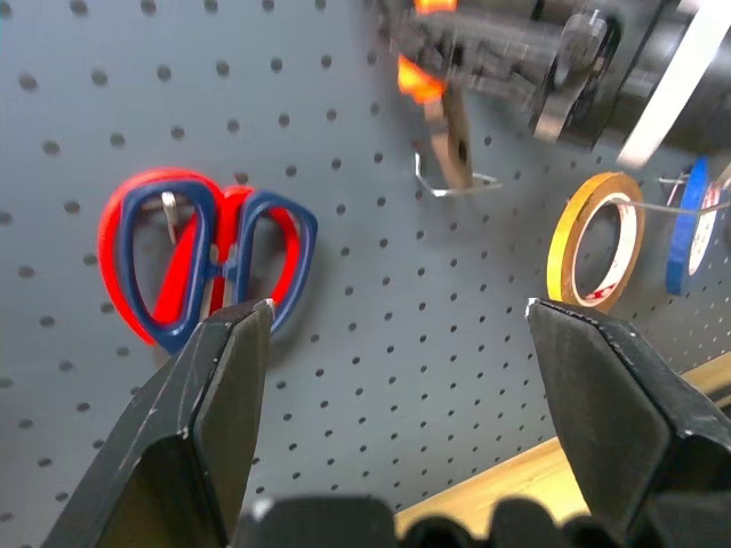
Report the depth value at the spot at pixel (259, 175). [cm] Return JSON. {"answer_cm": 21.6}
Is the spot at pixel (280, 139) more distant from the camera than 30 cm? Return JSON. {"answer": false}
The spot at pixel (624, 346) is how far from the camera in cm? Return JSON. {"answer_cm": 7.7}
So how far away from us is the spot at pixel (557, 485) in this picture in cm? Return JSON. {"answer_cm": 36.5}
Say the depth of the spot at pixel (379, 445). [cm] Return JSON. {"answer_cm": 31.9}
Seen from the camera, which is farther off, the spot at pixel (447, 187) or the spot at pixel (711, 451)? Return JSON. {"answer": "spot at pixel (447, 187)"}
